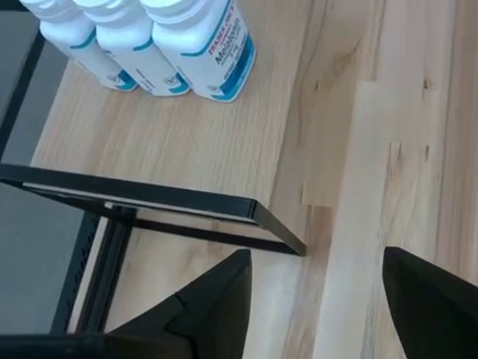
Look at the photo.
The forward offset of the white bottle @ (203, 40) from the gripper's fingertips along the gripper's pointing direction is 120 mm.
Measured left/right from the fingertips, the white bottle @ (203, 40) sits 55 mm to the left.
